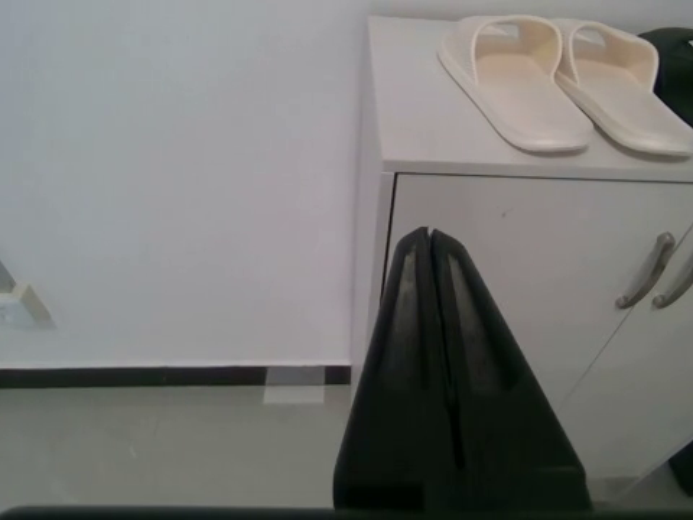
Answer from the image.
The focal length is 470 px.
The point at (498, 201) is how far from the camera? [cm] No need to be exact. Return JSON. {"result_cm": 27}
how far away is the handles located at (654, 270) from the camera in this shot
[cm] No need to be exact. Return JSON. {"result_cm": 30}
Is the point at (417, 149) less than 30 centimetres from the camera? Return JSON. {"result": true}
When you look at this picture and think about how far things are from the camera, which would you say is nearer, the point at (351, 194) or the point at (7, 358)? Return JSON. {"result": "point at (351, 194)"}
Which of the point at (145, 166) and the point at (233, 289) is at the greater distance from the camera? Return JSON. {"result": "point at (233, 289)"}
